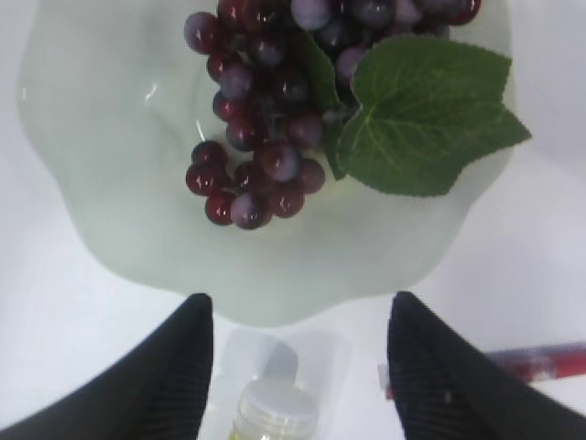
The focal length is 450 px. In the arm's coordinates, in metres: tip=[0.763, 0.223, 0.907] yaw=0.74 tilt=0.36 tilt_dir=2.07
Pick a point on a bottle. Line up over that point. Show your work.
Bottle: pixel (276, 412)
Where the gripper would land: (277, 255)
Offset right in the picture ≈ -0.003 m
Offset up in the picture ≈ -0.069 m
Picture right, in the arm's axes = (cos(yaw), sin(yaw)) = (cos(0.74), sin(0.74)) = (0.738, 0.674)
Picture up, in the arm's axes = (-sin(yaw), cos(yaw)) = (-0.674, 0.738)
Move = offset right · picture right + offset up · picture up = -0.003 · (0.738, 0.674) + (-0.069) · (-0.674, 0.738) = (0.044, -0.053) m
Goal = tip + move = (0.763, 0.223) + (0.044, -0.053) = (0.807, 0.170) m
Length of the move = √(0.044² + (-0.053)²) = 0.069 m
Lined up before moving (within 0.02 m)? 0.069 ≥ 0.02, so no
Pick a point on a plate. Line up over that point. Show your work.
Plate: pixel (116, 93)
Where the gripper would land: (277, 255)
Offset right in the picture ≈ -0.084 m
Offset up in the picture ≈ 0.085 m
Picture right, in the arm's axes = (cos(yaw), sin(yaw)) = (cos(0.74), sin(0.74)) = (0.738, 0.674)
Picture up, in the arm's axes = (-sin(yaw), cos(yaw)) = (-0.674, 0.738)
Move = offset right · picture right + offset up · picture up = -0.084 · (0.738, 0.674) + 0.085 · (-0.674, 0.738) = (-0.119, 0.006) m
Goal = tip + move = (0.763, 0.223) + (-0.119, 0.006) = (0.644, 0.229) m
Length of the move = √((-0.119)² + 0.006²) = 0.119 m
Lined up before moving (within 0.02 m)? 0.119 ≥ 0.02, so no
